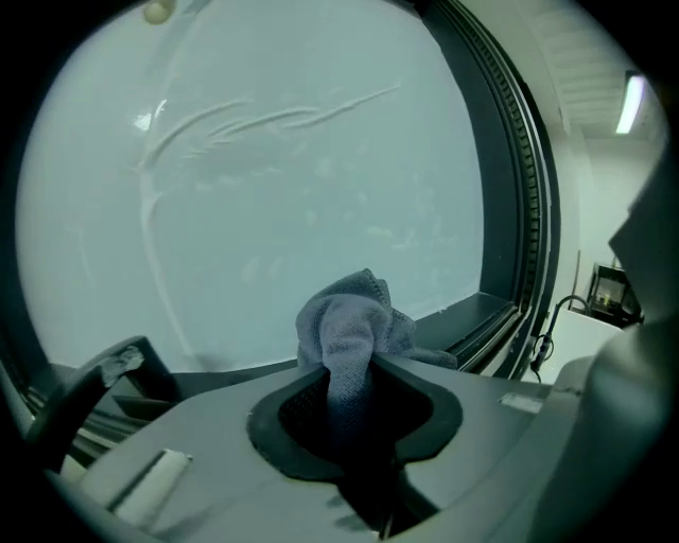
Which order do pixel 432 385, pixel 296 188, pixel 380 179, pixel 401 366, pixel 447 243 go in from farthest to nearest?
1. pixel 447 243
2. pixel 380 179
3. pixel 296 188
4. pixel 401 366
5. pixel 432 385

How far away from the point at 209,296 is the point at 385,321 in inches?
5.04

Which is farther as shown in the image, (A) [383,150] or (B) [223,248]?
(A) [383,150]

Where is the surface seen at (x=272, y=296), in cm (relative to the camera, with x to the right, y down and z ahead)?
(-5.2, 1.8, 11.4)

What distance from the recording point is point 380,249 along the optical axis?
13.9 centimetres

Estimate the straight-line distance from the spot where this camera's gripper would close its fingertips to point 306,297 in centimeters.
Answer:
5.1

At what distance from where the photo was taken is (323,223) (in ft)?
0.382

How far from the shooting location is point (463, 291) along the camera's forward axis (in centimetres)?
20.5

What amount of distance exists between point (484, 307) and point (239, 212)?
31.2 cm

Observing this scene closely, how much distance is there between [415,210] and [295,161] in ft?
0.383

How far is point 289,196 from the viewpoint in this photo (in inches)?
4.08

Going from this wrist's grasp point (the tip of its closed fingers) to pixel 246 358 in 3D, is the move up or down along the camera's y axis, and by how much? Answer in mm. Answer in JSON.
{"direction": "down", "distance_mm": 23}

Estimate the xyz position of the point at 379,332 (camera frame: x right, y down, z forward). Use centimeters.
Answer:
(2.6, 4.1, 10.3)

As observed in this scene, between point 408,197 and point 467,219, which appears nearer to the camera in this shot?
point 408,197

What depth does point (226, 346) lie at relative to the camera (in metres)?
0.108

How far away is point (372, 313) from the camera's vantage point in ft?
0.341

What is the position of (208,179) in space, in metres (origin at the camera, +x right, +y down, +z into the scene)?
(-0.090, -0.063, 0.081)

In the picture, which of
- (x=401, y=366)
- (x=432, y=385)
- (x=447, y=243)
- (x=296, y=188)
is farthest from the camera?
(x=447, y=243)

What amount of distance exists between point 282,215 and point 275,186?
0.071 feet

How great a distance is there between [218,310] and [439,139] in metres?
0.282

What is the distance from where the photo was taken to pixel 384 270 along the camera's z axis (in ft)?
0.475

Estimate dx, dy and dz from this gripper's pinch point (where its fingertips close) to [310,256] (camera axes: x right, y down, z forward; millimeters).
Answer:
(-31, -66, 8)

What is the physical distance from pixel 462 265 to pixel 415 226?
0.362ft

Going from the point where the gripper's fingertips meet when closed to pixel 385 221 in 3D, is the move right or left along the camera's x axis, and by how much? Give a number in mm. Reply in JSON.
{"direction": "right", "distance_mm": 31}

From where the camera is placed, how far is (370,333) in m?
0.098

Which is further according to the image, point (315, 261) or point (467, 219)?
point (467, 219)

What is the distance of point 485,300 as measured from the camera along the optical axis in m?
0.202
